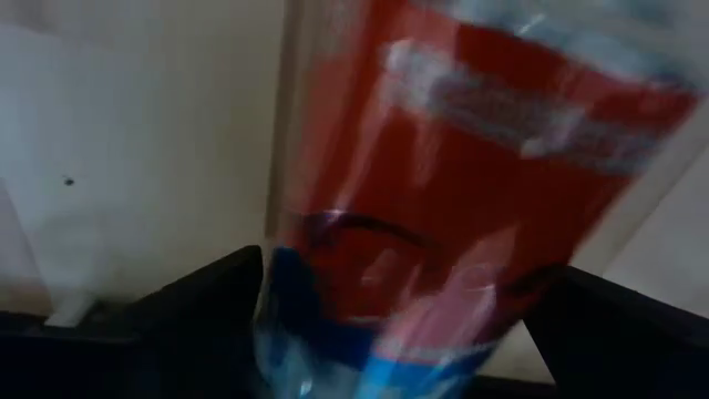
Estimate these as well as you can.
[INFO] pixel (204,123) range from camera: 4.4 in
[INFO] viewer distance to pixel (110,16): 3.7 in
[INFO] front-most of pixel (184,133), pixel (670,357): pixel (670,357)
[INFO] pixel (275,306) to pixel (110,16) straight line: 3.5 in
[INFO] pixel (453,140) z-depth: 2.5 in
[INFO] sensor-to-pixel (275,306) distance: 3.3 in
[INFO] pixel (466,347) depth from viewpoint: 3.1 in
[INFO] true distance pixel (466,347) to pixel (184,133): 4.0 in
